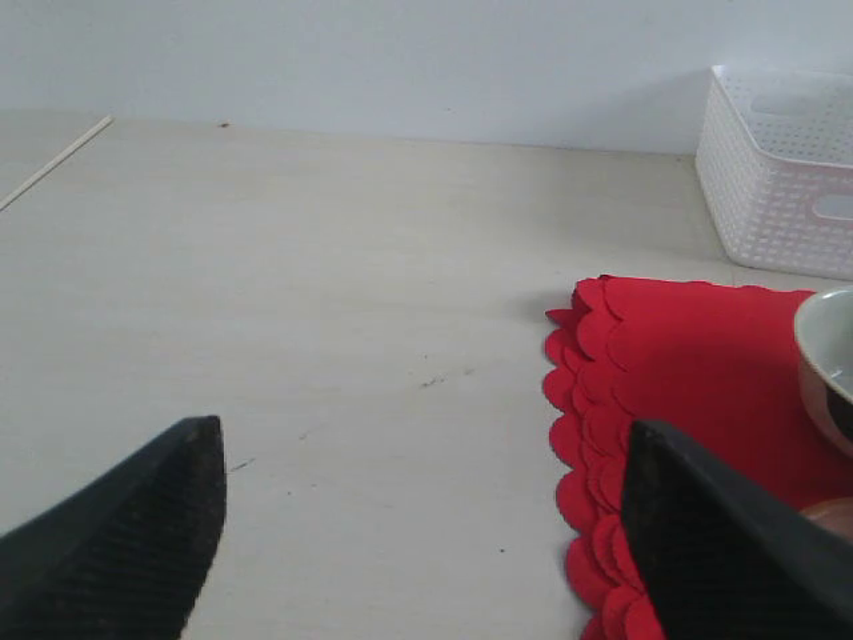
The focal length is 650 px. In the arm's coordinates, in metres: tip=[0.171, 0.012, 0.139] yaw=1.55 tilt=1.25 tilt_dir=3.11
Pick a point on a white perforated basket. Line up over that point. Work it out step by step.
White perforated basket: at (775, 159)
Going straight down, the gripper lands: below the picture
Offset right in the picture ≈ 0.213 m
Offset up in the picture ≈ 0.288 m
Picture right, in the arm's axes = (cos(yaw), sin(yaw)) = (cos(1.55), sin(1.55)) = (0.021, 1.000)
Picture up, in the arm's axes = (-sin(yaw), cos(yaw)) = (-1.000, 0.021)
Move = offset right · picture right + offset up · picture up = 0.213 · (0.021, 1.000) + 0.288 · (-1.000, 0.021) = (-0.284, 0.219) m
Target = tip + move = (0.171, 0.012) + (-0.284, 0.219) = (-0.113, 0.231) m
Distance to move = √((-0.284)² + 0.219²) = 0.359 m
Lined up before the move (within 0.02 m)? 0.359 ≥ 0.02, so no
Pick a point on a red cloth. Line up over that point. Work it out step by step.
Red cloth: at (697, 356)
Going straight down, the gripper lands: below the picture
Offset right in the picture ≈ 0.147 m
Offset up in the picture ≈ 0.177 m
Picture right, in the arm's axes = (cos(yaw), sin(yaw)) = (cos(1.55), sin(1.55)) = (0.021, 1.000)
Picture up, in the arm's axes = (-sin(yaw), cos(yaw)) = (-1.000, 0.021)
Move = offset right · picture right + offset up · picture up = 0.147 · (0.021, 1.000) + 0.177 · (-1.000, 0.021) = (-0.174, 0.151) m
Target = tip + move = (0.171, 0.012) + (-0.174, 0.151) = (-0.003, 0.163) m
Distance to move = √((-0.174)² + 0.151²) = 0.230 m
Lined up before the move (within 0.02 m)? 0.230 ≥ 0.02, so no
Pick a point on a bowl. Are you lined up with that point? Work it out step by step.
Bowl: at (824, 316)
Going straight down, the gripper lands: below the picture
Offset right in the picture ≈ 0.198 m
Offset up in the picture ≈ 0.172 m
Picture right, in the arm's axes = (cos(yaw), sin(yaw)) = (cos(1.55), sin(1.55)) = (0.021, 1.000)
Picture up, in the arm's axes = (-sin(yaw), cos(yaw)) = (-1.000, 0.021)
Move = offset right · picture right + offset up · picture up = 0.198 · (0.021, 1.000) + 0.172 · (-1.000, 0.021) = (-0.168, 0.202) m
Target = tip + move = (0.171, 0.012) + (-0.168, 0.202) = (0.003, 0.214) m
Distance to move = √((-0.168)² + 0.202²) = 0.263 m
Lined up (within 0.02 m)? 0.263 ≥ 0.02, so no
